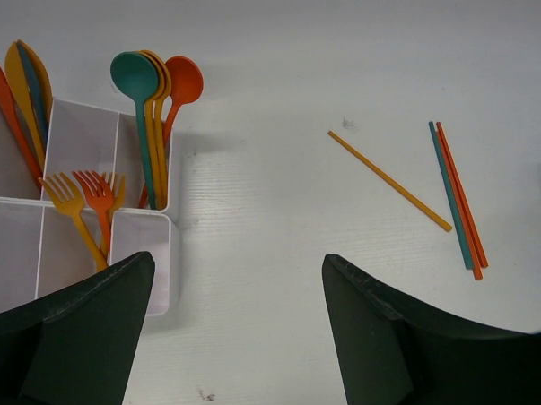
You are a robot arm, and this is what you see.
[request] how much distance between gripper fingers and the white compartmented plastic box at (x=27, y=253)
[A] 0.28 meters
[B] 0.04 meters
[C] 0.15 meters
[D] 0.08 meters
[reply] [A]
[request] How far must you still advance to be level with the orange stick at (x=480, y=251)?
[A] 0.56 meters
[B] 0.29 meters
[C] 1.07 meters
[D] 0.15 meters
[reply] [D]
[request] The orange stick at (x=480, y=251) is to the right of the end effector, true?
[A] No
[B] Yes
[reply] [B]
